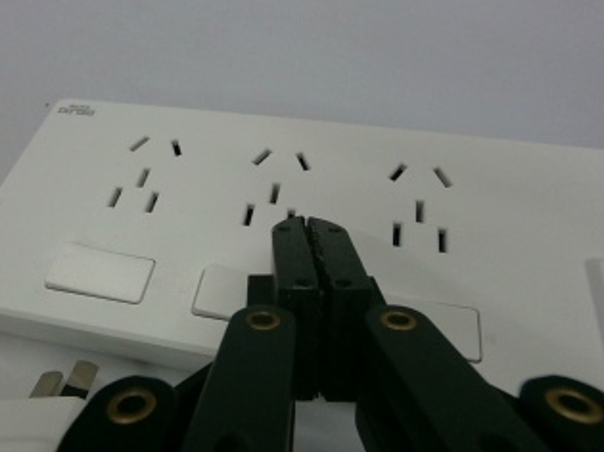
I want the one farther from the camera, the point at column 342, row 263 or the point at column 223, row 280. point at column 223, row 280
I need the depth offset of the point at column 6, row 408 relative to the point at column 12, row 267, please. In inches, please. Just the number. -2.3
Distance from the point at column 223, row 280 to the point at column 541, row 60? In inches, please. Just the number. 7.3
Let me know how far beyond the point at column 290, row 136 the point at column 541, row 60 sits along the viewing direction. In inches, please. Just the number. 2.4
